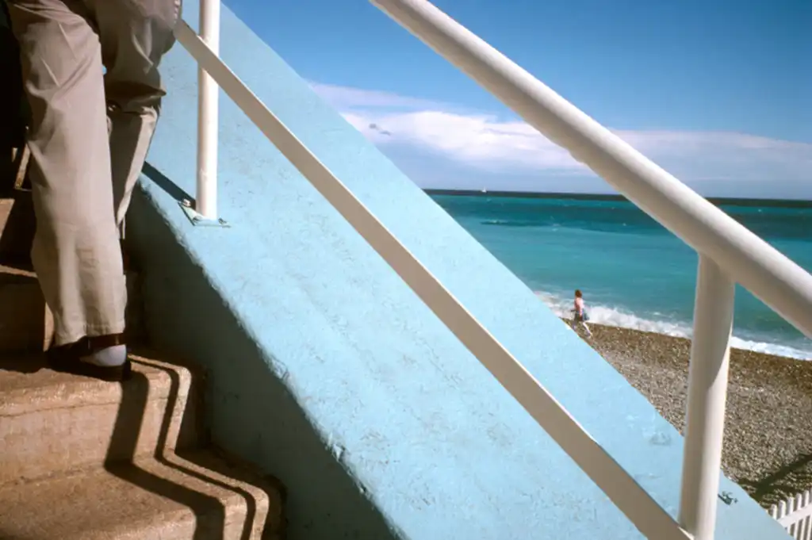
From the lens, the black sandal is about 6.0 ft away.
